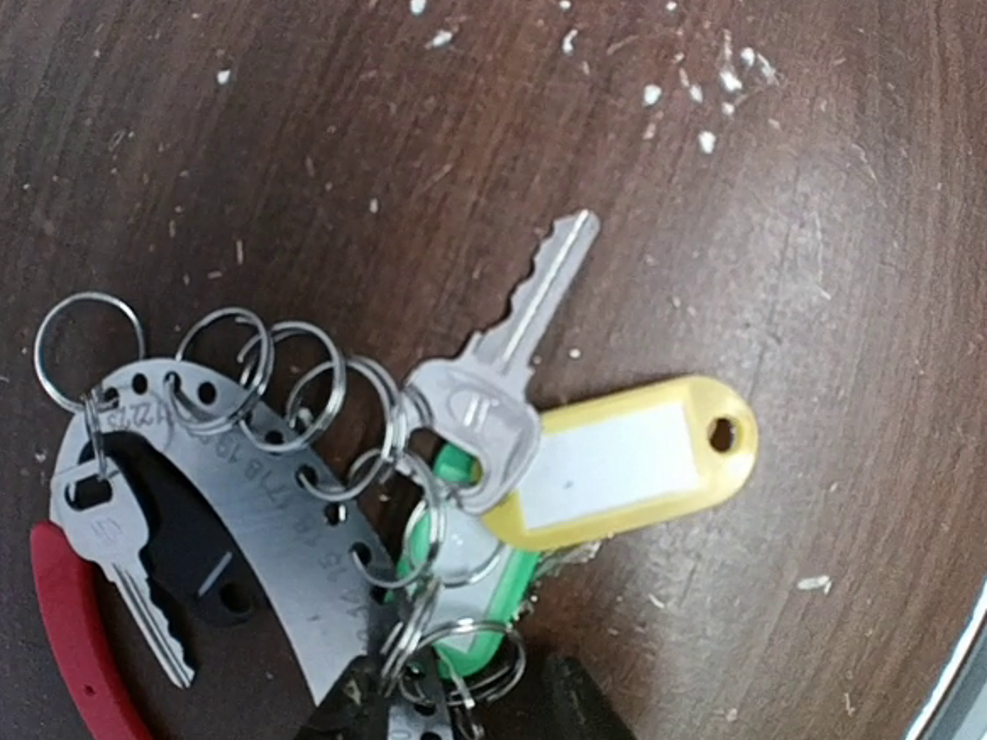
to line up with the gripper, the yellow tag at pixel 635,458 should go in the frame to the left.
From the key at pixel 104,524, the jaws are off to the right as seen in the photo.
